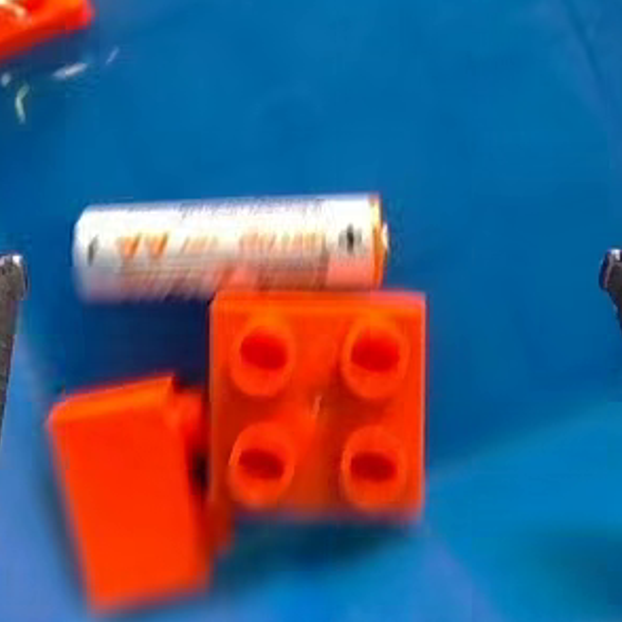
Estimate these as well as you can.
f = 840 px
how long the white battery is?
0.047 m.
Camera distance of the white battery?
0.124 m.
Do you know how wide the white battery is?
0.013 m.
